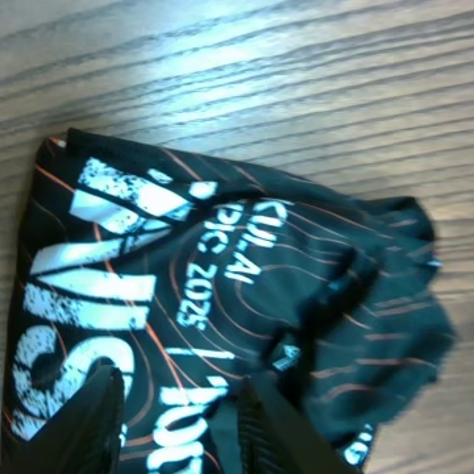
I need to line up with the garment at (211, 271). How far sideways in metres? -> 0.012 m right, roughly.
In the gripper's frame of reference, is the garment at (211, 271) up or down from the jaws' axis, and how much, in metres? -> It's 0.022 m down.
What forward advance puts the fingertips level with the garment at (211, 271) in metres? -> 0.088 m more.
